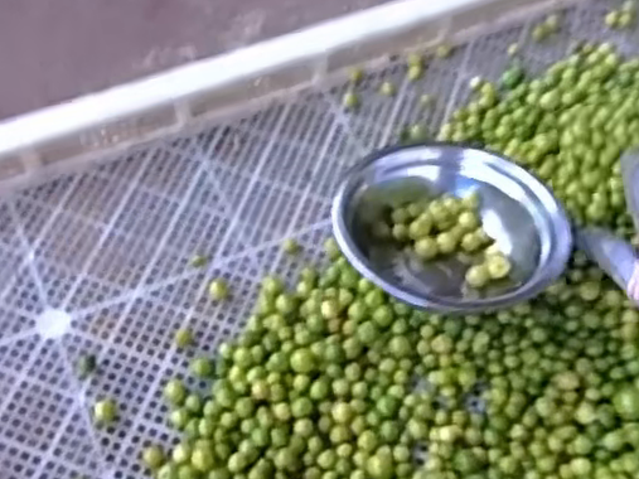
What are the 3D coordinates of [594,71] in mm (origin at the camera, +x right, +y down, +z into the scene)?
(233, -143, 683)

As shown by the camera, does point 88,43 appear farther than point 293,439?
Yes

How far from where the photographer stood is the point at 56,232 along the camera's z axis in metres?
0.583

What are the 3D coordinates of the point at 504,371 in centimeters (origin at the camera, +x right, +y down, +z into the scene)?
(12.5, 8.9, 53.7)

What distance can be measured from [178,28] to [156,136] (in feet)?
2.090

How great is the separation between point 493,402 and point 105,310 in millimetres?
270

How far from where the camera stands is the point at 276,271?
0.579 m

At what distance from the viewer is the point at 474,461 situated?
0.491 meters

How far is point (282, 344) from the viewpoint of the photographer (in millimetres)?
530

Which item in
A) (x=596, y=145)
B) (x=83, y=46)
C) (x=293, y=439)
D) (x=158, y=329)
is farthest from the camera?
(x=83, y=46)

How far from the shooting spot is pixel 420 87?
26.60 inches

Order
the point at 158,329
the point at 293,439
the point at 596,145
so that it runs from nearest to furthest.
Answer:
the point at 293,439
the point at 158,329
the point at 596,145

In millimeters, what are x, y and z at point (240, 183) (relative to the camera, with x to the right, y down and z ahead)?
(-61, -43, 615)

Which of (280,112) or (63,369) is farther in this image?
(280,112)

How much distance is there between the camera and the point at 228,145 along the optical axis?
0.631 metres

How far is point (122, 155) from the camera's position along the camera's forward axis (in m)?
0.618

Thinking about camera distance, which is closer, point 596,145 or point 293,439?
point 293,439

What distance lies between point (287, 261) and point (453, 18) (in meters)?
0.268

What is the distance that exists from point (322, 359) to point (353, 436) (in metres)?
0.053

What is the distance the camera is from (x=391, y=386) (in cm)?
52.6

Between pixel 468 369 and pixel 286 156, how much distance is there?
22.1 centimetres

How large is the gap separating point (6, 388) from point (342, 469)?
0.225 metres

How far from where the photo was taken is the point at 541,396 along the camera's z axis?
0.520 meters
